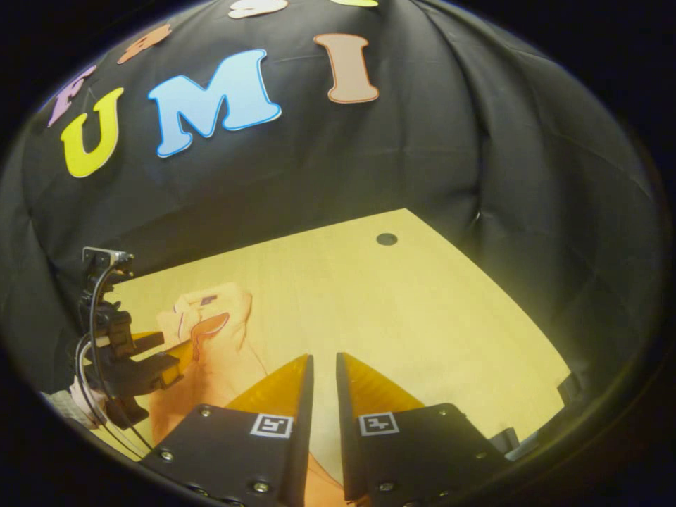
[request] Does the spot at (225,348) sit beyond the 6 in mark from the camera? Write 1 for yes and 0 for no.
[reply] 1
[request] Camera distance of the shirt near (227,369)? Measure in inches. Leave out the unit.
[reply] 11.6
[request] Tell me the distance from the camera to the spot at (453,311). Measure in inches. Leave out the unit.
[reply] 14.0
[request] Depth reading at the spot at (211,294)? Measure in inches. Leave out the unit.
[reply] 19.3
[request] The spot at (439,351) or the spot at (441,162), farther from camera?
[reply] spot at (441,162)
[request] Please determine whether the spot at (458,248) is closer to the camera than the spot at (368,358). Write 1 for yes and 0 for no.
[reply] 0
[request] What distance is there between the spot at (453,311) and the shirt near (227,369)? Measure in inches. Leave out the unit.
[reply] 16.0
